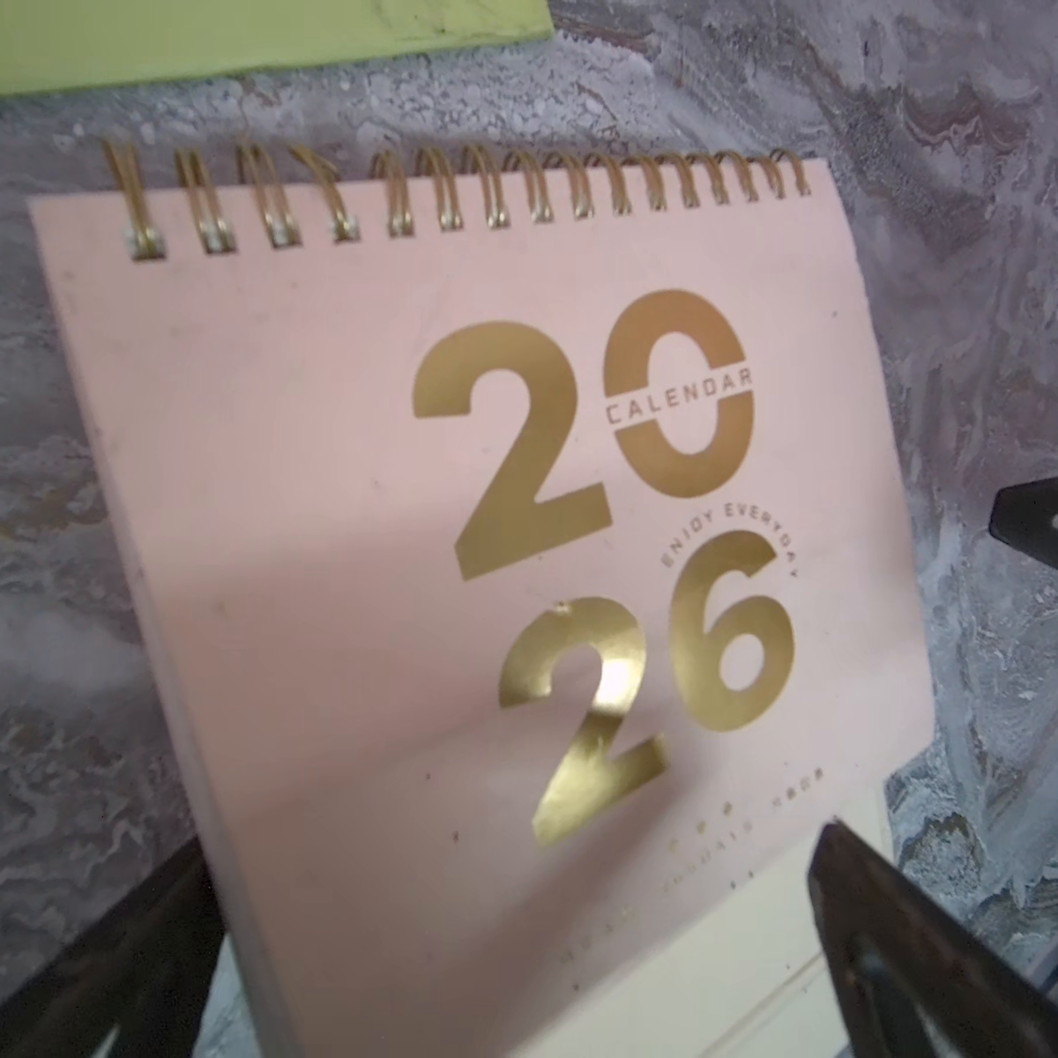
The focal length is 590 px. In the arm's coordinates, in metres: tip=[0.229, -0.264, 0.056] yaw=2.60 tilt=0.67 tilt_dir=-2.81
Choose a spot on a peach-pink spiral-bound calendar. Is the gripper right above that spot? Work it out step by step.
Peach-pink spiral-bound calendar: pixel (486, 413)
Spot straight below the gripper: (524, 855)
Error right in the picture ≈ -0.008 m
Error up in the picture ≈ 0.065 m
Picture right, in the arm's axes = (cos(yaw), sin(yaw)) = (cos(2.60), sin(2.60)) = (-0.857, 0.516)
Picture up, in the arm's axes = (-sin(yaw), cos(yaw)) = (-0.516, -0.857)
Move = error right × picture right + error up × picture up = -0.008 × (-0.857, 0.516) + 0.065 × (-0.516, -0.857) = (-0.027, -0.060) m
Target = tip + move = (0.229, -0.264) + (-0.027, -0.060) = (0.202, -0.324) m
Distance to move = √((-0.027)² + (-0.060)²) = 0.066 m
Lined up (within 0.02 m)? 0.066 ≥ 0.02, so no
